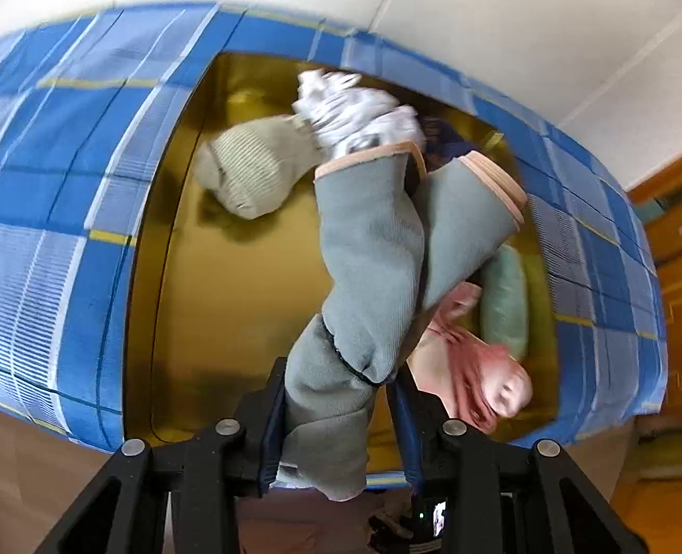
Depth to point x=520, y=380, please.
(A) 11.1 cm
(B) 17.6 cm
(B) 17.6 cm
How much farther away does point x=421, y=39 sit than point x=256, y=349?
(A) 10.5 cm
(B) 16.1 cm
(B) 16.1 cm
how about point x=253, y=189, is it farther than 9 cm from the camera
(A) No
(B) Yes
(B) Yes
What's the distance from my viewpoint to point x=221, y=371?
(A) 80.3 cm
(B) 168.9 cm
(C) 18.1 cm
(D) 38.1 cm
(C) 18.1 cm
